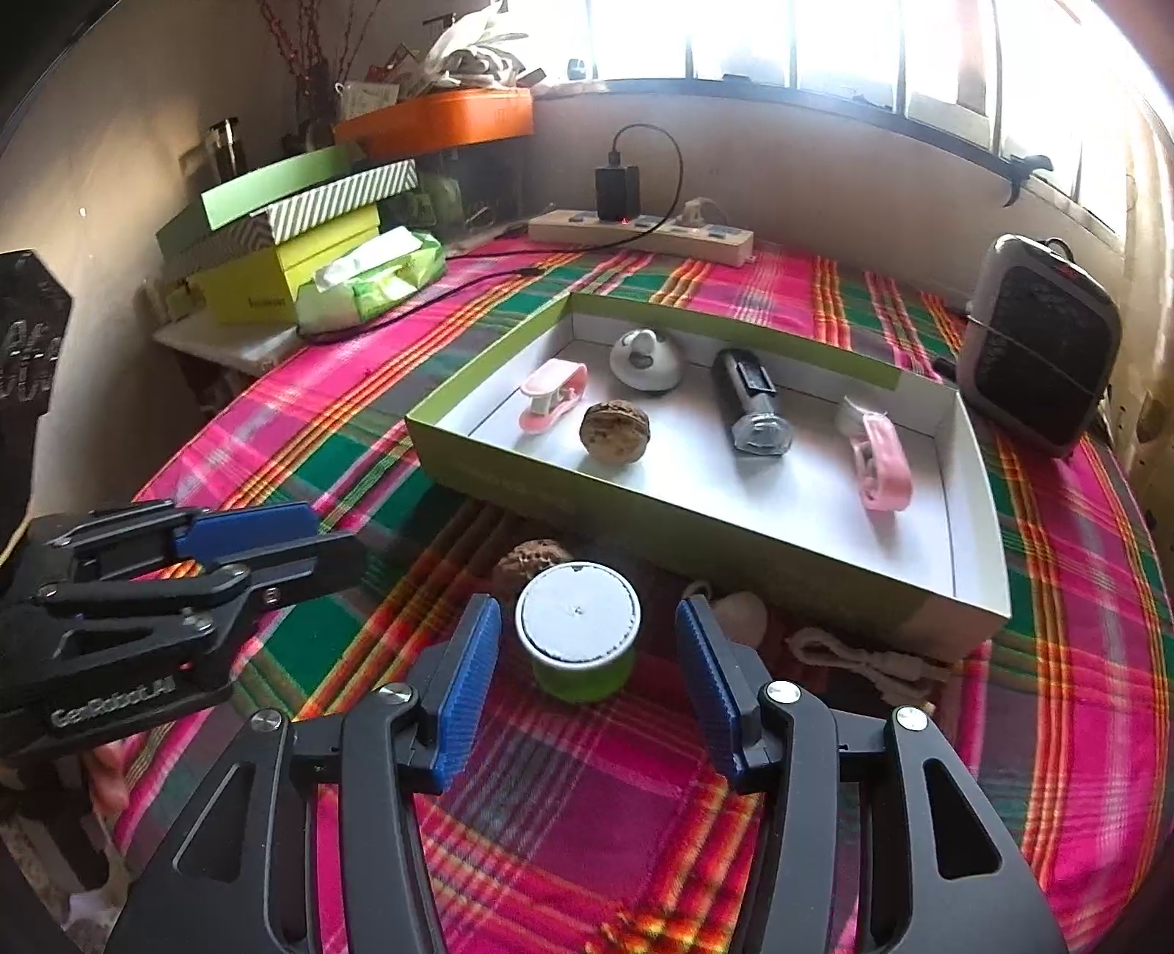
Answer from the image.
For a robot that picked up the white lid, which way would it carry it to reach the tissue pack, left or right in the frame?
left

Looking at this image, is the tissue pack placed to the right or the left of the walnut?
left

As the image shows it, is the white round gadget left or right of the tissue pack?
right

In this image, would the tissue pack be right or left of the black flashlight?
left

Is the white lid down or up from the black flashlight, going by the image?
down

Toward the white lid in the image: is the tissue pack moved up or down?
down

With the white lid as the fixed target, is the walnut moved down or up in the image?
down

